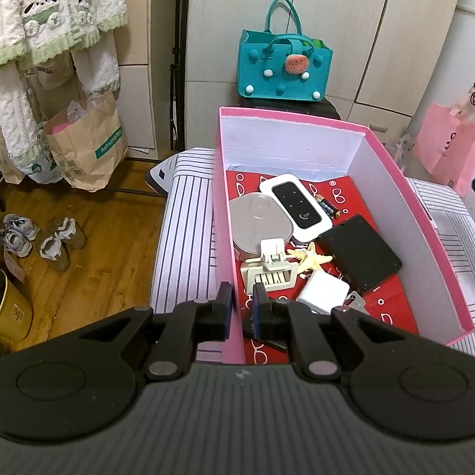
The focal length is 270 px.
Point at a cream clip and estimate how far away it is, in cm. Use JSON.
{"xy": [268, 269], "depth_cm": 24.3}
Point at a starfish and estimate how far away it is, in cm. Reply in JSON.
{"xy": [310, 258], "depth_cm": 28.6}
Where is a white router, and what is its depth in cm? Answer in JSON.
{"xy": [295, 205], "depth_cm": 32.9}
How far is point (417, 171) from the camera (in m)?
1.021
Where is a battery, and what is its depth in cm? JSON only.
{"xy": [325, 206], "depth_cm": 33.7}
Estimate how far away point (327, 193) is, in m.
0.359
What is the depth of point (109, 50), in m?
0.814
